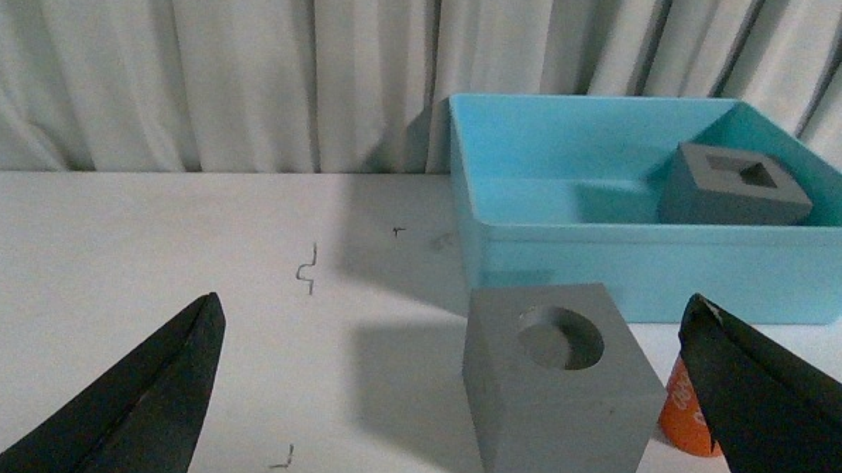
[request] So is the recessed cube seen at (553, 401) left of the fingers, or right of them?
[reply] Right, I think.
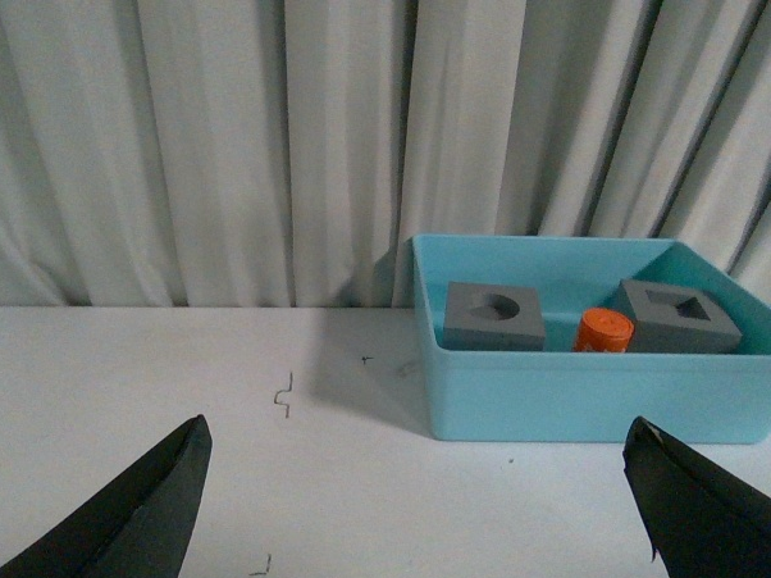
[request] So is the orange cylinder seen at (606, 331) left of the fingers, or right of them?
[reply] Right, I think.
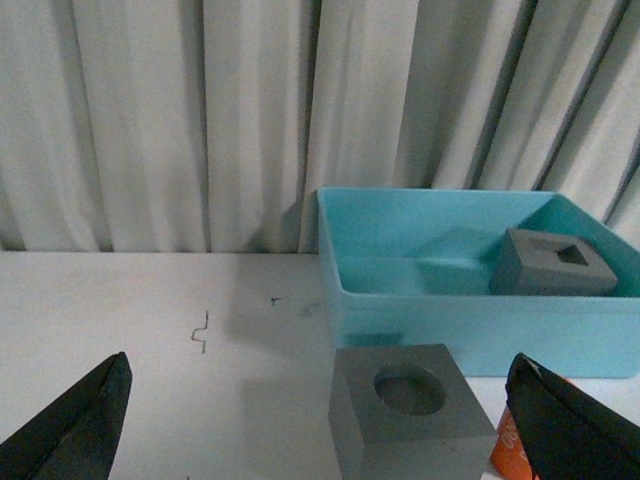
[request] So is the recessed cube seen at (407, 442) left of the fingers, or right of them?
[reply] Right, I think.
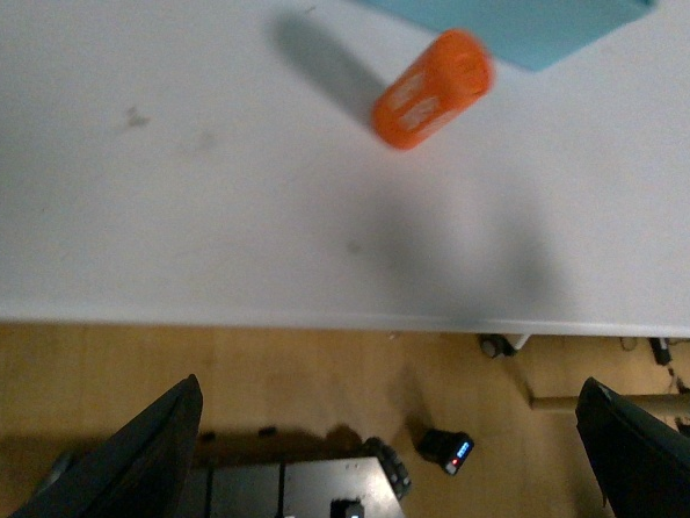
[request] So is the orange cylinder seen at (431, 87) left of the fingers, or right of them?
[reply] Right, I think.
